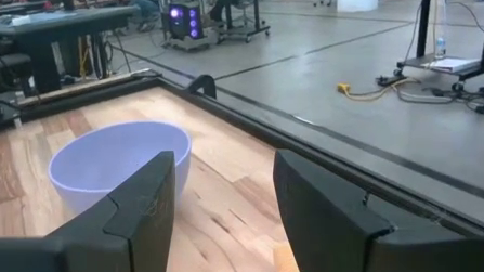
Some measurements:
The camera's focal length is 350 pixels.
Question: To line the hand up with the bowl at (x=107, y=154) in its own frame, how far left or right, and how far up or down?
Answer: 11.3 centimeters left, 15.3 centimeters down.

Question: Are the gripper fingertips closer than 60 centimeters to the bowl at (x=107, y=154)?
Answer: Yes.

